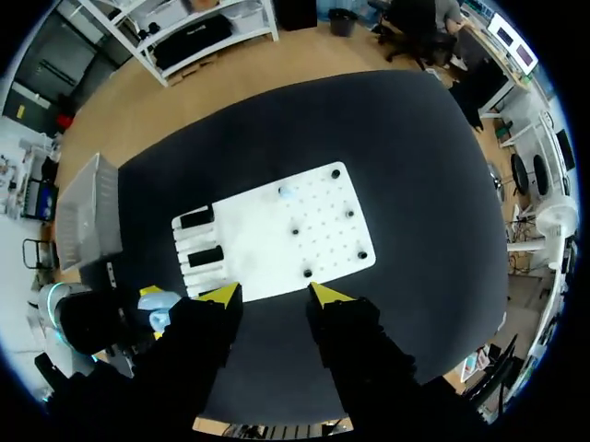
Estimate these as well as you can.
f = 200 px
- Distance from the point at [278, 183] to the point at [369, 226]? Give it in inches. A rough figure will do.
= 6
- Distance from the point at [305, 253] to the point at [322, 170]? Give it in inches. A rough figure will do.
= 5
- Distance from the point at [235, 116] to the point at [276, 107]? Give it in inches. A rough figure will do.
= 3
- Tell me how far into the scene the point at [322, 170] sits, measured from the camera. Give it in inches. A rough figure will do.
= 11
